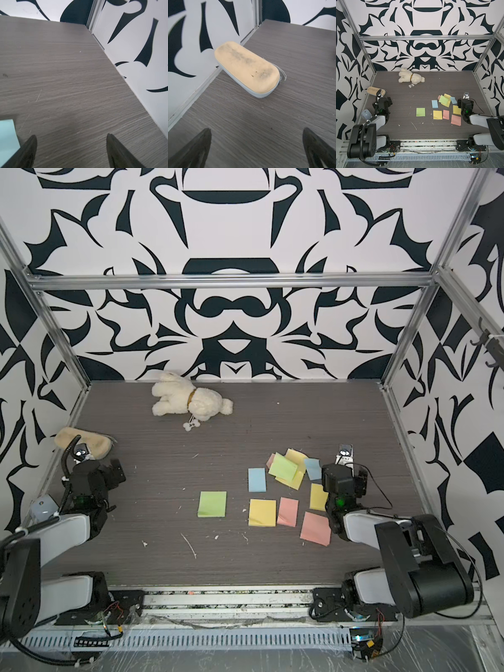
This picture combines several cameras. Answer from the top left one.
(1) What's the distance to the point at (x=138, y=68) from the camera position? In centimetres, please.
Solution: 34.4 centimetres.
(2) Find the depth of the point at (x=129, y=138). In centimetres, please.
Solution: 19.4 centimetres.
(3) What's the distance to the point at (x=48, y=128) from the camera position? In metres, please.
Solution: 0.155 metres.
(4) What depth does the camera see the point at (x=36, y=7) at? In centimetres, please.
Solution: 35.2 centimetres.
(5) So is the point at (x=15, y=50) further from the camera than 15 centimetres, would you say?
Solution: Yes.
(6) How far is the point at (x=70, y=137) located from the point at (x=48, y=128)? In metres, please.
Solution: 0.040 metres.
